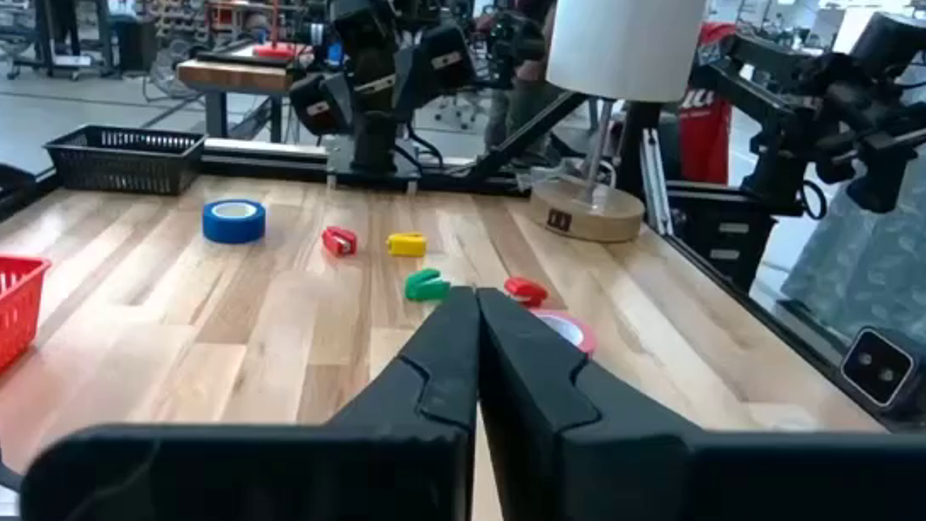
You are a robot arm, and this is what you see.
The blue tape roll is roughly 6.0 centimetres across.
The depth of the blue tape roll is 55.3 centimetres.
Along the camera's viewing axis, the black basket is 61.5 centimetres out.
